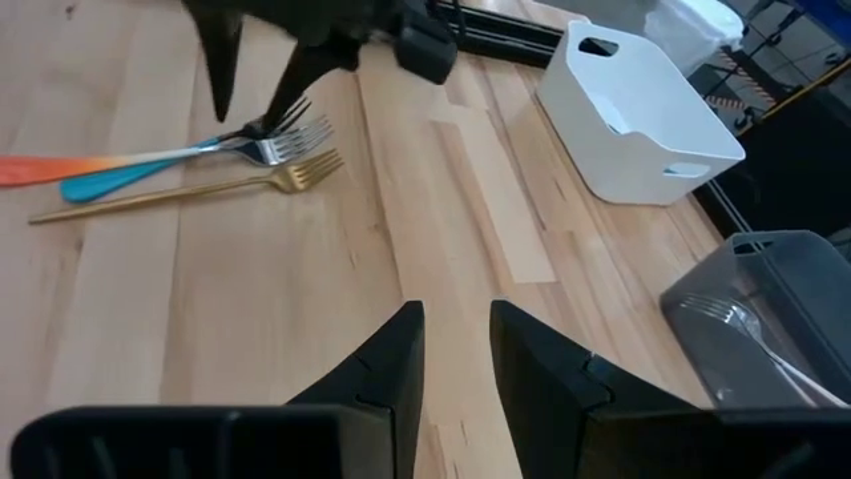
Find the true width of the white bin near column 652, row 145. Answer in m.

0.205 meters, roughly.

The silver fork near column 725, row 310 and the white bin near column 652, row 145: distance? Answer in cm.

roughly 14.6 centimeters

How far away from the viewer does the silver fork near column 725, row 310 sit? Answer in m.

That's 0.314 meters.

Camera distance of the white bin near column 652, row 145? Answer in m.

Roughly 0.369 meters from the viewpoint.

